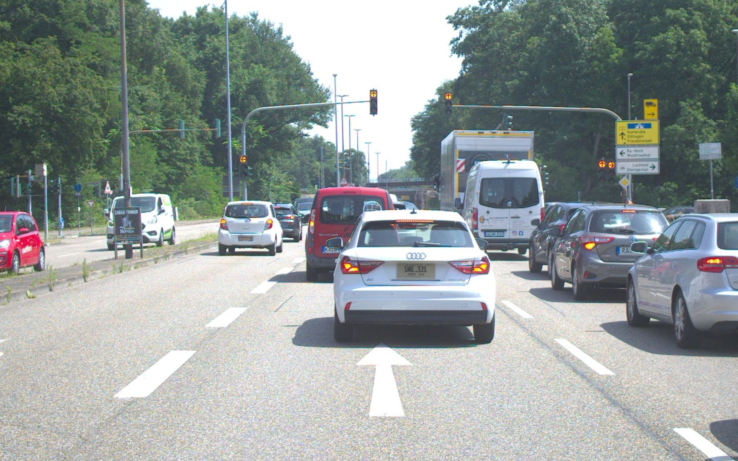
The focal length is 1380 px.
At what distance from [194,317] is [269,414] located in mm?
7829

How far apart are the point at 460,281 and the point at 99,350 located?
3696 millimetres

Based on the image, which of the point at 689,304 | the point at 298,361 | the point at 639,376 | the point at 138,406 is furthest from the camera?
the point at 689,304

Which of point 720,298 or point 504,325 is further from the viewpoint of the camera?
point 504,325

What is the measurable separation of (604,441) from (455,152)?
36.1 meters

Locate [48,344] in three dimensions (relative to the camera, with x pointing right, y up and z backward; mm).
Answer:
(-3290, -1167, -14176)

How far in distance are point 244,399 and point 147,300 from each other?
10.2 meters

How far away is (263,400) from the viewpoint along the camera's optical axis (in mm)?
10476

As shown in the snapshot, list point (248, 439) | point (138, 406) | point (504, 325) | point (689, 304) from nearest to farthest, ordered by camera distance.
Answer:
1. point (248, 439)
2. point (138, 406)
3. point (689, 304)
4. point (504, 325)

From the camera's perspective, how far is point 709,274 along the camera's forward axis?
13914 millimetres

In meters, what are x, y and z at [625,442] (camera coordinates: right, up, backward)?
(1.62, -1.33, -8.71)

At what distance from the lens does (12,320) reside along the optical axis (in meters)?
16.9

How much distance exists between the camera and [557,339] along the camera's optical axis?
49.9 feet

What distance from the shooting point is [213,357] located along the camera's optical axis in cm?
1321

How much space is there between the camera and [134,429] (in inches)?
353

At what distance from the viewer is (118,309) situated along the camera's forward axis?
1869 cm

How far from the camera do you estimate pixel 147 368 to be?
485 inches

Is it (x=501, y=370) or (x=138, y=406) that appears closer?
(x=138, y=406)

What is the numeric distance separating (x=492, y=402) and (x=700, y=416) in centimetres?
153

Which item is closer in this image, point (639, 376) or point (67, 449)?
point (67, 449)

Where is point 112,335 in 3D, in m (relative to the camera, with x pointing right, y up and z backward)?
(-2.83, -1.15, -15.23)

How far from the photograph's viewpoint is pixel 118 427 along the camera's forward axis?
9.18 meters

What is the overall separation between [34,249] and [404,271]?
18.0m
